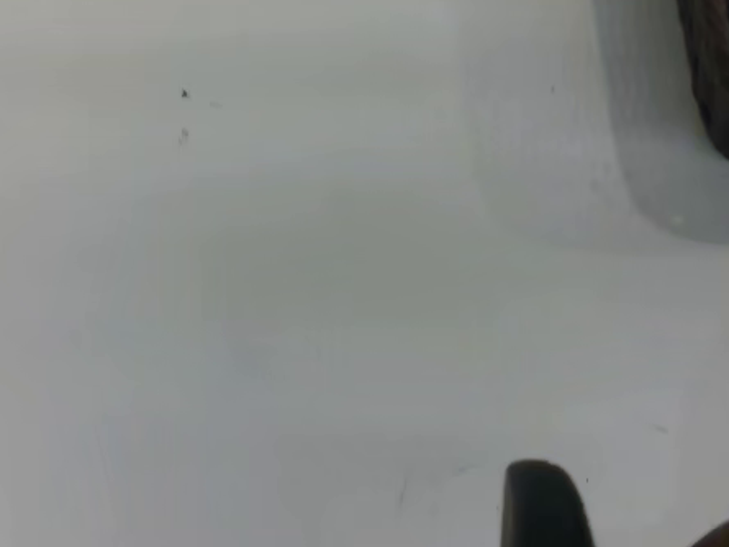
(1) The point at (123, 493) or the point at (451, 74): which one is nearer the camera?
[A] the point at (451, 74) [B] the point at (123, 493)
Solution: [B] the point at (123, 493)
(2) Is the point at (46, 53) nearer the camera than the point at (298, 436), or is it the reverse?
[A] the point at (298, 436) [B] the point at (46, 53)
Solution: [A] the point at (298, 436)
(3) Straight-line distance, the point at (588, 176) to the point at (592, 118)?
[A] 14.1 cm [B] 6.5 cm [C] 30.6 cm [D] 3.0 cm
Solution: [D] 3.0 cm
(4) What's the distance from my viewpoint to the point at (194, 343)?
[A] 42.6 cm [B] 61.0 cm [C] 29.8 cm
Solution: [A] 42.6 cm
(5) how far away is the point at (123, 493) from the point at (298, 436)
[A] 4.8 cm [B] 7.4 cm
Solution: [B] 7.4 cm
